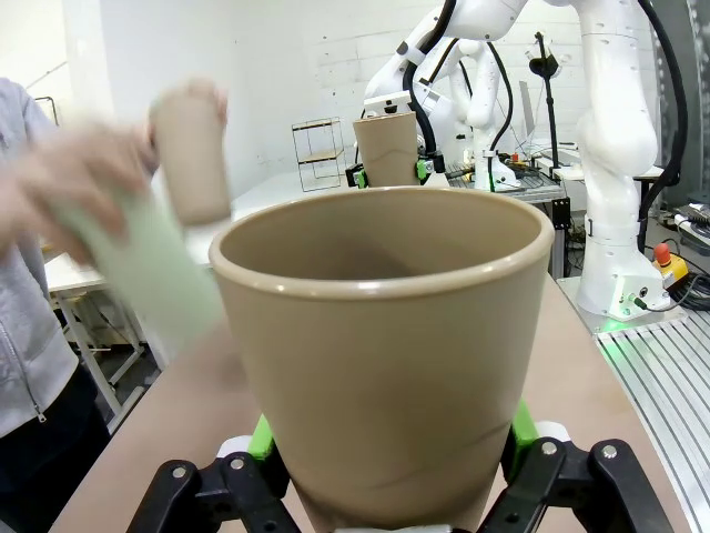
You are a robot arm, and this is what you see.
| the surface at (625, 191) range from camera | 62.0 centimetres. |
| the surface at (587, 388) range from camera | 37.7 centimetres. |
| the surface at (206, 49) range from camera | 241.9 centimetres. |
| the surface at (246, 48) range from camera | 310.7 centimetres. |
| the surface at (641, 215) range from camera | 65.2 centimetres. |
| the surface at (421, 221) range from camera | 12.8 centimetres. |
